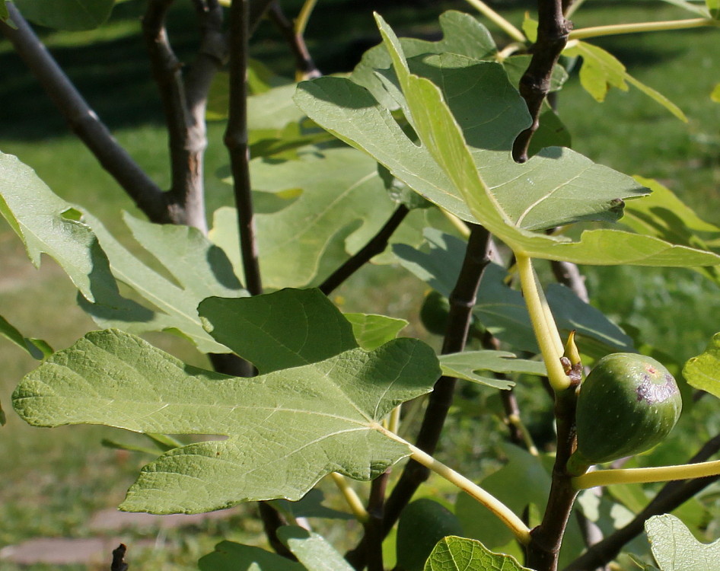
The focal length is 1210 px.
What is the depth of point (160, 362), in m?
0.422
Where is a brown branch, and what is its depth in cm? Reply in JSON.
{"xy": [365, 252], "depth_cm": 59.5}
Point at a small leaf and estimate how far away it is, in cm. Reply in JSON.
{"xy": [235, 409], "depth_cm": 42.3}
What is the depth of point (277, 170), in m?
0.724
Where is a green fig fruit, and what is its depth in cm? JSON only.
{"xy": [622, 409], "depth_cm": 39.2}
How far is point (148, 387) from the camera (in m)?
0.417
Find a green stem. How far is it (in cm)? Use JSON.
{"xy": [468, 489], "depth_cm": 42.4}
